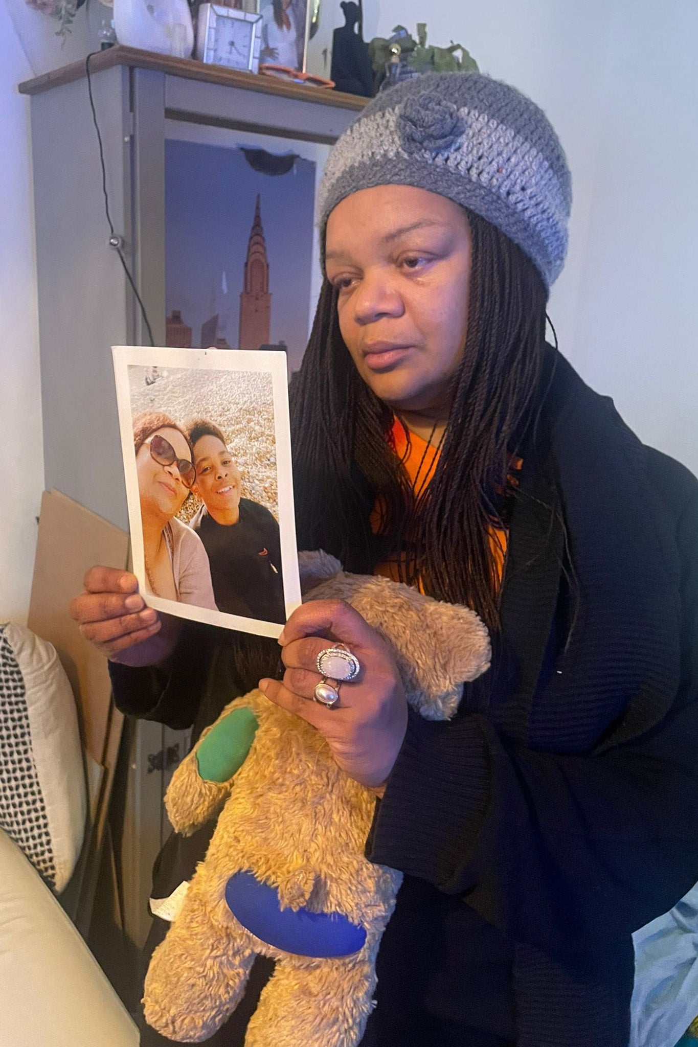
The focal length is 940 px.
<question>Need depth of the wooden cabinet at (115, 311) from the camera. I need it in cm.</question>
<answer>98.6</answer>
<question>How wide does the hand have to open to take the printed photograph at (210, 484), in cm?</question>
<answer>11.5</answer>
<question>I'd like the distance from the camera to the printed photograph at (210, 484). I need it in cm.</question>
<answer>65.2</answer>
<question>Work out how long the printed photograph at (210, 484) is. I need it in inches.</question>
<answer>7.7</answer>
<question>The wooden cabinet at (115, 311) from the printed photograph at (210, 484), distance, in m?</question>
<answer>0.414</answer>
